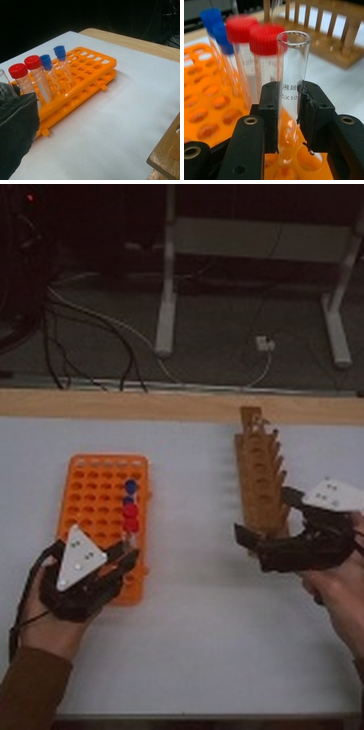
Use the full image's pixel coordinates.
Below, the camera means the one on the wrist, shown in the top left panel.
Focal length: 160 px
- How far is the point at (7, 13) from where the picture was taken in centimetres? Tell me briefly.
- 94.3 cm or so.
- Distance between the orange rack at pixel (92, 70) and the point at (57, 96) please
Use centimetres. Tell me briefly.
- I'd say 8.6 cm.
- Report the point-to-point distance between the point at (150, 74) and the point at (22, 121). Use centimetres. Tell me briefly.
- The distance is about 32.3 cm.
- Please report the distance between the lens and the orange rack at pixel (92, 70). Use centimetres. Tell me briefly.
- Its depth is about 31.2 cm.
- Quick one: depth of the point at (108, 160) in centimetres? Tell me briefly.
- 22.4 cm from the camera.
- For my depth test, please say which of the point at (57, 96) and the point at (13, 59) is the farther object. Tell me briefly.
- The more distant is the point at (13, 59).
